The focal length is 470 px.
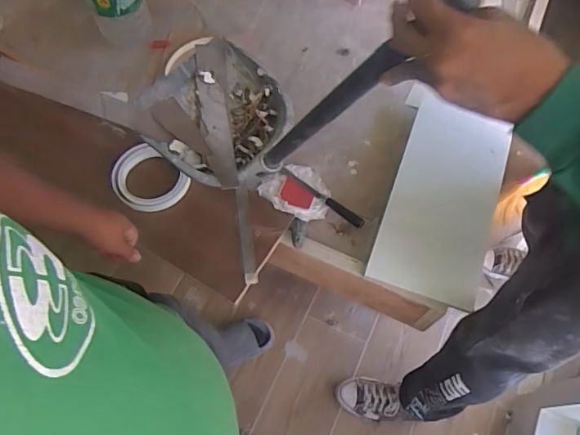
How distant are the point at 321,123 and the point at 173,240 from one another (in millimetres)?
589

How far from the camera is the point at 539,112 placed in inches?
14.15

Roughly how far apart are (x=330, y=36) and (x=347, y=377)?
1027 mm

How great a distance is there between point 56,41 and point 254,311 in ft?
3.285

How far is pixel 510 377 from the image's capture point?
2.983 feet

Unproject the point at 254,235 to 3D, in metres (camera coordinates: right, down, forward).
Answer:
(-0.083, 0.043, 1.093)

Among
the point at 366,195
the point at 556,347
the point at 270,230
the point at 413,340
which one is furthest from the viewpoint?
the point at 413,340

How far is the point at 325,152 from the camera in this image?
1.287m

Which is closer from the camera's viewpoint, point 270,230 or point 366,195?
point 270,230

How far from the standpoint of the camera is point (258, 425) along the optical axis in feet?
4.251

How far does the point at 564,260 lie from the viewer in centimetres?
67.5

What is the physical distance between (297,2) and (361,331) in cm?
105.7

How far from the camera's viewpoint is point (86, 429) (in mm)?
260

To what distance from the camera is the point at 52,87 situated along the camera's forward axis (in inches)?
32.87

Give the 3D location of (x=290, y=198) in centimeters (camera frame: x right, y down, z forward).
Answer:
(0.3, -4.7, 115.4)

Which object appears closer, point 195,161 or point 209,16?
point 195,161

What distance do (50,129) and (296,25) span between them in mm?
771

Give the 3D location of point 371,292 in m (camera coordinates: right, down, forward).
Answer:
(0.197, 0.179, 1.109)

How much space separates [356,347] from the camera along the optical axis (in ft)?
4.502

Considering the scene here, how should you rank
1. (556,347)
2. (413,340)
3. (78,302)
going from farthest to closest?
1. (413,340)
2. (556,347)
3. (78,302)

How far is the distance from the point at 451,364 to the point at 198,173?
67.8 centimetres

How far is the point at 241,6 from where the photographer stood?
1.498 meters
